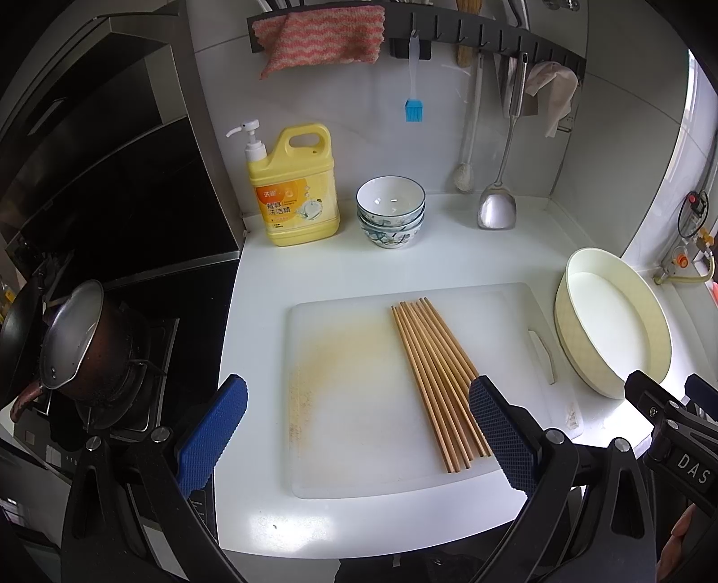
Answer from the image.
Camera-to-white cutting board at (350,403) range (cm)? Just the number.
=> 31.5
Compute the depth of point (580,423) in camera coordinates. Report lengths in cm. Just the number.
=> 26.5
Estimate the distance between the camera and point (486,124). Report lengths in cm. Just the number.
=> 41.0
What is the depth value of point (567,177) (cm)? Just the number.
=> 47.4
